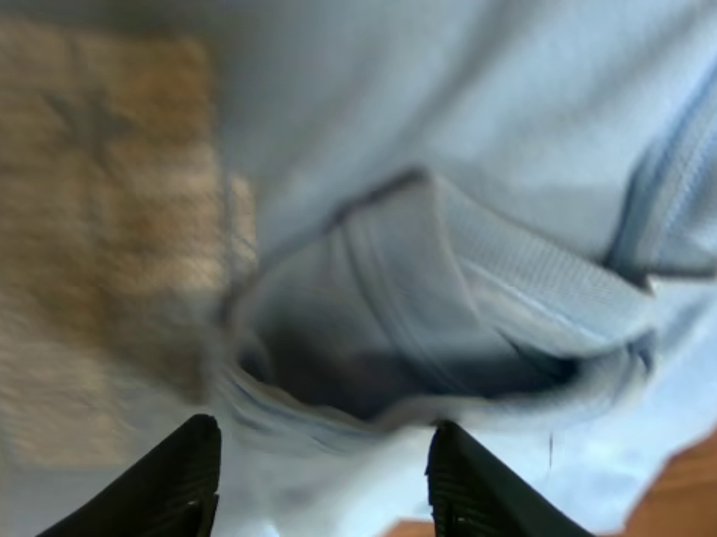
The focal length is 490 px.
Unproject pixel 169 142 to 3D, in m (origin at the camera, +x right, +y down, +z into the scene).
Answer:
(-0.041, -0.027, 0.102)

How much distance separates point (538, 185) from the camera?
0.121m

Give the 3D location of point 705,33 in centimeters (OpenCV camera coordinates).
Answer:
(7.5, -5.1, 10.9)

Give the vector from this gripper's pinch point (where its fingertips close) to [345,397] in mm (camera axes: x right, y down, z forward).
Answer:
(3, 0, 32)

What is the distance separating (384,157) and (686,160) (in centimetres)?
7.3

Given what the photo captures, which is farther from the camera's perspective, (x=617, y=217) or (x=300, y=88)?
(x=617, y=217)

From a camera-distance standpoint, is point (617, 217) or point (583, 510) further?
point (583, 510)

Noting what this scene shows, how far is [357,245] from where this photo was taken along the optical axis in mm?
115

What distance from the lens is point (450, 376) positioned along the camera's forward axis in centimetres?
12.6

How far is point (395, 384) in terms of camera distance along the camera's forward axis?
126 millimetres

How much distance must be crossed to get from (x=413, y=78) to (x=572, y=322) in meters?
0.067

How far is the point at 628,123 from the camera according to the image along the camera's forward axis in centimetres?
11.7

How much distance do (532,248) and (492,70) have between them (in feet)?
0.133

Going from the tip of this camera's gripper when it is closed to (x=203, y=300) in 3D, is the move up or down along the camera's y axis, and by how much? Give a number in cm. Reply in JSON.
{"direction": "up", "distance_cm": 2.6}

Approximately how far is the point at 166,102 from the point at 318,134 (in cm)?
3.3

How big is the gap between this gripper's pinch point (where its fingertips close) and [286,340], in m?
0.034

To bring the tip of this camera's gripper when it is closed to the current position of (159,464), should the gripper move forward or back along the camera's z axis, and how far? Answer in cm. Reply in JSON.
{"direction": "back", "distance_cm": 2.6}

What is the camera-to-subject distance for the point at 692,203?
123mm

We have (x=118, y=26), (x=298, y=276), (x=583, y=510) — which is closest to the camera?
(x=118, y=26)

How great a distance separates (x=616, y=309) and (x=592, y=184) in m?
0.031

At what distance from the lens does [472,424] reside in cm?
12.4

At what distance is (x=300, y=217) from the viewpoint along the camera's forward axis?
11.4cm

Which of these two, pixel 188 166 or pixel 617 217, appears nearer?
pixel 188 166

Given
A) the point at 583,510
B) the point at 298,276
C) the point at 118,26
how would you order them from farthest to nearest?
the point at 583,510
the point at 298,276
the point at 118,26

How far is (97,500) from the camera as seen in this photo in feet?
0.193

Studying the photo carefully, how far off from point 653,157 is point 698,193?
1.4 centimetres

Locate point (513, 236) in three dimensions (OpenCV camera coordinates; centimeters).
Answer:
(3.5, -0.7, 11.3)
